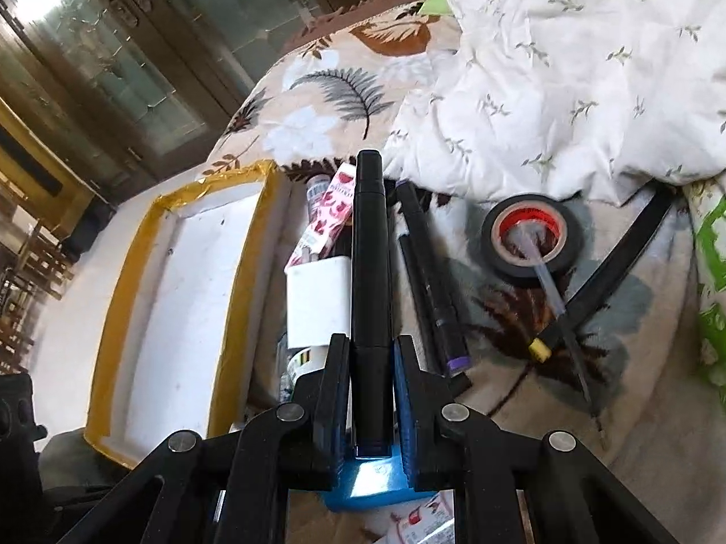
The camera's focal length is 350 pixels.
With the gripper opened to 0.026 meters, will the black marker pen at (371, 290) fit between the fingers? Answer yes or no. Yes.
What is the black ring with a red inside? It is a roll of black tape.
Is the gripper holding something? Yes, it is holding a long black object.
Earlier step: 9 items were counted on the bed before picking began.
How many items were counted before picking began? 9 items
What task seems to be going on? Picking up a black pen-like object
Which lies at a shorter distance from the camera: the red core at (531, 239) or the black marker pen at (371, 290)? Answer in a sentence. The black marker pen is the nearer one.
